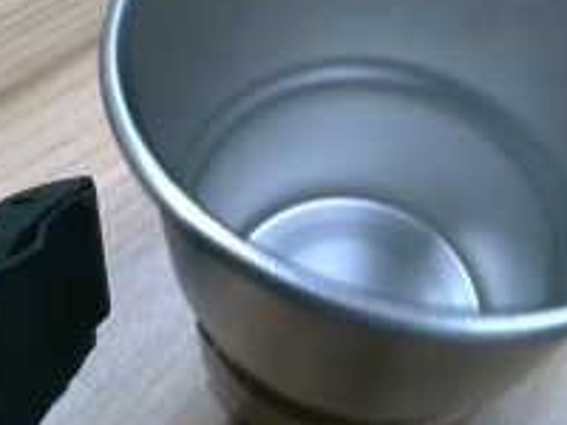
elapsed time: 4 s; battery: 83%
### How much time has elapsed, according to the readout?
The elapsed time is 4 seconds.

### How far is the shiny steel tapered cup at <415, 177> from me, looking through this camera in mm?
137

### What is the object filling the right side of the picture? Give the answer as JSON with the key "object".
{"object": "metal cup"}

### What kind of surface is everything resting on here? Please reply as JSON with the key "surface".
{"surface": "light wood-grain surface"}

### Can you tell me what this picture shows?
A close-up view into an empty, shiny metal cup on a light wood-grain surface, with a dark gripper finger at the left edge.

